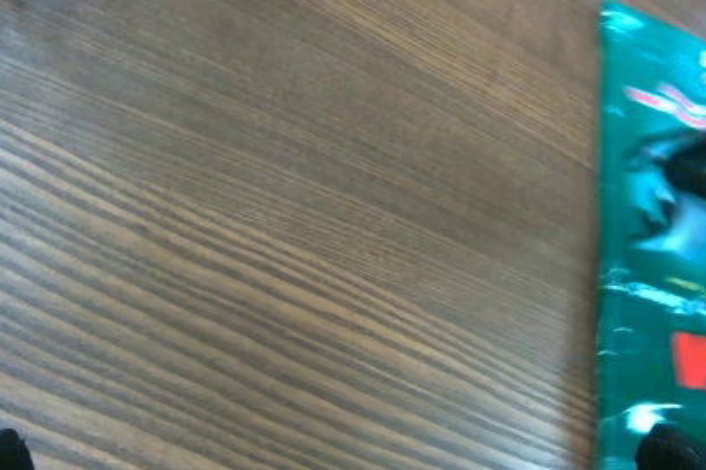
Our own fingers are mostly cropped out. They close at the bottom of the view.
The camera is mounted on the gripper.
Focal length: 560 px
Tell me the sideways offset of the teal packet seen at (693,340) relative to the end effector.
Answer: Right 192mm.
Along the gripper's forward direction, how far do the fingertips have left to the teal packet seen at (693,340)?
Answer: 187mm.
